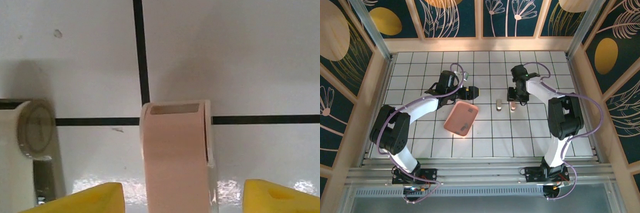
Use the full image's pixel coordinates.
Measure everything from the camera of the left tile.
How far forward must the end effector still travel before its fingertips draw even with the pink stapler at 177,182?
0.5 in
